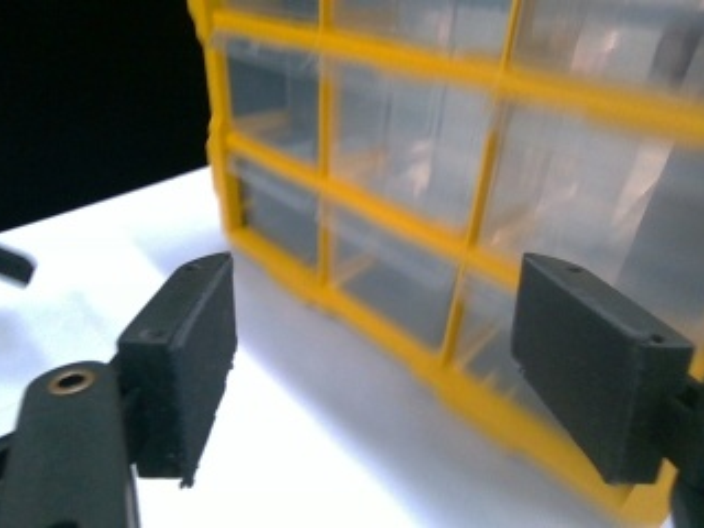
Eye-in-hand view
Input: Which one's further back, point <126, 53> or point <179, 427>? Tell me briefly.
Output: The farther one is point <126, 53>.
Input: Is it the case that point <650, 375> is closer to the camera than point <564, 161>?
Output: Yes.
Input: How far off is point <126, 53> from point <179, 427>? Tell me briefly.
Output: About 1203 millimetres, straight-line.
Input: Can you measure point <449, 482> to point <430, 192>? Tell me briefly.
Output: About 170 millimetres, straight-line.
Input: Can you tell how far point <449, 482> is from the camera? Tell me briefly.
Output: Around 283 millimetres.
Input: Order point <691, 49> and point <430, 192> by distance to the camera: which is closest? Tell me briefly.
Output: It's point <691, 49>.
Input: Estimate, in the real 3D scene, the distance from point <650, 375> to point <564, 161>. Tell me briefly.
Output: Around 162 millimetres.
